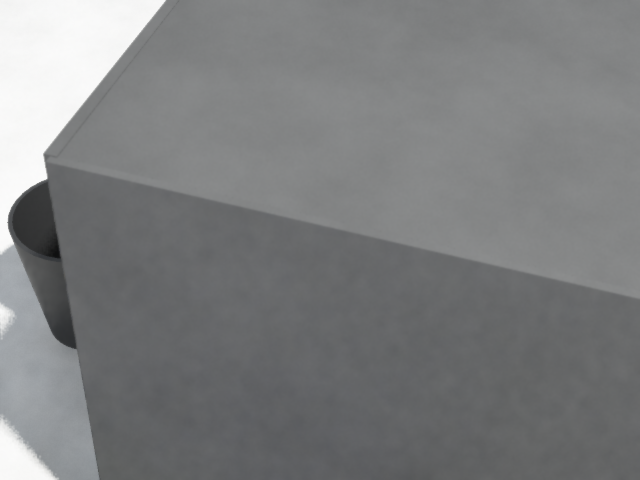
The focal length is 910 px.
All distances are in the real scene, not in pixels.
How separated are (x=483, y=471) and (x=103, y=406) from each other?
183 millimetres

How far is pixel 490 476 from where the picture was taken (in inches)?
15.76

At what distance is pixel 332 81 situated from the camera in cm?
39.4

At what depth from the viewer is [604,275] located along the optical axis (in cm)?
31.8

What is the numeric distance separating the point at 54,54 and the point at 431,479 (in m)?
0.645

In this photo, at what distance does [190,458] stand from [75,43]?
58.1cm

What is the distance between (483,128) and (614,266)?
0.086 m

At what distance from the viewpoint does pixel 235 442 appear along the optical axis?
0.434 metres

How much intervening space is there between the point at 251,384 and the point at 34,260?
0.736 feet

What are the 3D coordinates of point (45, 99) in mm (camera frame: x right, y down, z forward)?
(-253, -130, 842)

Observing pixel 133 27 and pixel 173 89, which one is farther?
pixel 133 27

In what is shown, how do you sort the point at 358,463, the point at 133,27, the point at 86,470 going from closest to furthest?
the point at 358,463, the point at 86,470, the point at 133,27

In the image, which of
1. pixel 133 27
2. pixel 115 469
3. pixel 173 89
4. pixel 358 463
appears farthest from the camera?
pixel 133 27

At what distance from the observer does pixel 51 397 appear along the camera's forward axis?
0.604m

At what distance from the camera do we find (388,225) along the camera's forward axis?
329mm

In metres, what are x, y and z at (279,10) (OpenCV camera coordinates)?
(-0.019, -0.109, 0.434)

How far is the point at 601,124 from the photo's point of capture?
38.5 cm

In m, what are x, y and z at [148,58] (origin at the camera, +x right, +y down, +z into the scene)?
(-0.075, -0.079, 0.396)

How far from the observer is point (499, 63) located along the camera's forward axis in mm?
414

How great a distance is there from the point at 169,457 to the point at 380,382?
13.9cm

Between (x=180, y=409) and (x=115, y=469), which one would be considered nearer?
(x=180, y=409)

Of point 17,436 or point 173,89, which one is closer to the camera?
point 173,89

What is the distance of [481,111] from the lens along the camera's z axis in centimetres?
38.5
